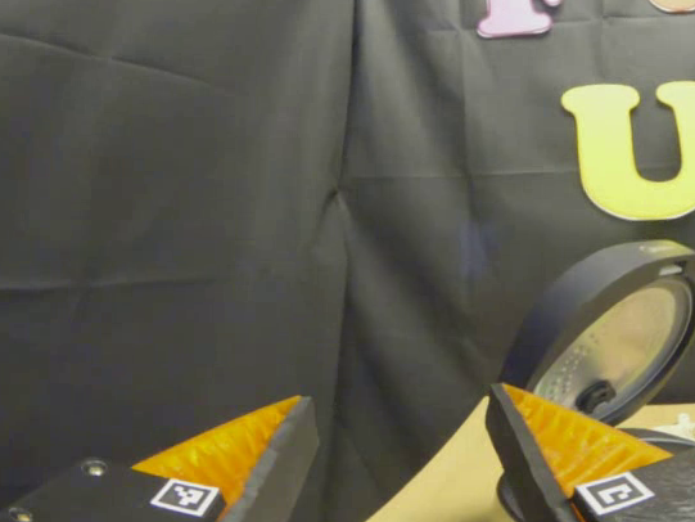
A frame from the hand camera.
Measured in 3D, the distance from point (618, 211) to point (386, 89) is 0.694 meters.
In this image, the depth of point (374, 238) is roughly 1.045 meters.
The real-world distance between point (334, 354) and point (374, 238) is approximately 0.357 meters.
